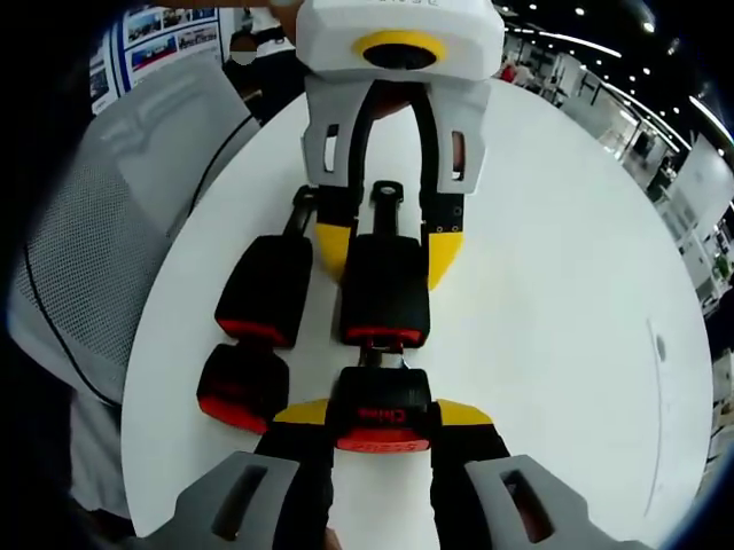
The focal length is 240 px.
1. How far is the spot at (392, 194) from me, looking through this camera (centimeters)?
22.1 cm
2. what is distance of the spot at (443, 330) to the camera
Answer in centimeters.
16.3 cm
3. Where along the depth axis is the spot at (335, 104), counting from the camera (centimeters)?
9.6 cm
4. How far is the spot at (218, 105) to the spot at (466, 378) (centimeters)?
47.0 cm
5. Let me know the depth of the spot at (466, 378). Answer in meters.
0.146 m
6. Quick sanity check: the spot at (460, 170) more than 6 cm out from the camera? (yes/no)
Yes
